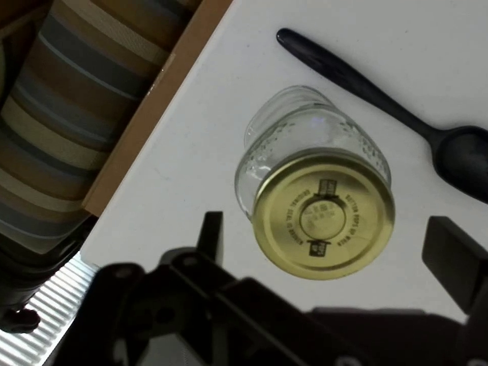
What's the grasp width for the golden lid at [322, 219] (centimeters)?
Somewhere near 6 cm.
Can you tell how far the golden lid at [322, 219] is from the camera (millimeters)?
The camera is 168 mm from the golden lid at [322, 219].
